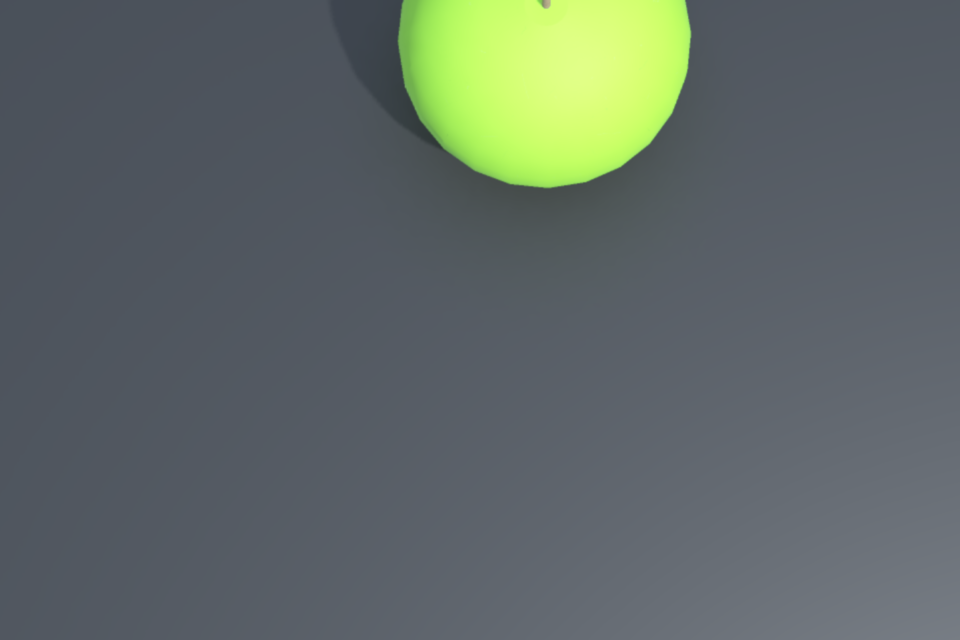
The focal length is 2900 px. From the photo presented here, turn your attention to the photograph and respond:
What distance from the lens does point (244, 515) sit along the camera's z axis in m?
0.833

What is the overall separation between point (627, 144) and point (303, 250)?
10.6 centimetres

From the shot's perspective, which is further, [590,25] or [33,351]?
[33,351]

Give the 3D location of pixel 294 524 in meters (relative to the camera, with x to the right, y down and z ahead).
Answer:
(-0.053, 0.059, 0.832)

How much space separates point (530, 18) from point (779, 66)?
0.349ft

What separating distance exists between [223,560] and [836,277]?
19.6 cm

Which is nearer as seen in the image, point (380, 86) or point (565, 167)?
point (565, 167)

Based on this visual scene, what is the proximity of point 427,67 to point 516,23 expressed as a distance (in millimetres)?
30

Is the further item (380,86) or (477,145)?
(380,86)

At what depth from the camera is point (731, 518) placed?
832 mm

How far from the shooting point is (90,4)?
85.9 centimetres

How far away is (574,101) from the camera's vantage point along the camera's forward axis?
782 mm

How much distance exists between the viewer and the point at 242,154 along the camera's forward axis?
85.1 centimetres

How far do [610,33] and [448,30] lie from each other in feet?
0.145

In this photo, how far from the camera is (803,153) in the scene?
0.850 metres

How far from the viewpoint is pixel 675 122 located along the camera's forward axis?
0.852m

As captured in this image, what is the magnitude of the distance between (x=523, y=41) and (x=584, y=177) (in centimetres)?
4.9

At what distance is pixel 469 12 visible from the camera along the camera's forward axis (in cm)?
78.4

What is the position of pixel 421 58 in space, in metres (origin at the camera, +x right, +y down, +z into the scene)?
(-0.016, -0.072, 0.796)

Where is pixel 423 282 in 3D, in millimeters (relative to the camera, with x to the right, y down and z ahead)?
(-16, -11, 844)

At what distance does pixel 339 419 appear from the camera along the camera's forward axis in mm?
837
